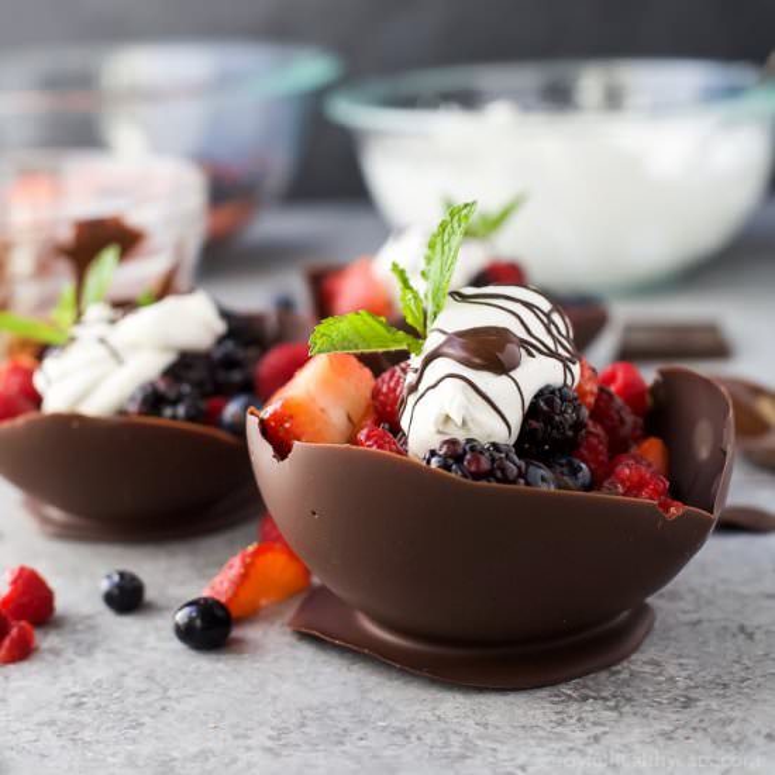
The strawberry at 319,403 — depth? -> roughly 531mm
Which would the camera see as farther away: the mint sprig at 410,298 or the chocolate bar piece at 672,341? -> the chocolate bar piece
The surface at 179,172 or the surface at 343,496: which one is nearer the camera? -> the surface at 343,496
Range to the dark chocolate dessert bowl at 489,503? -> roughly 496mm
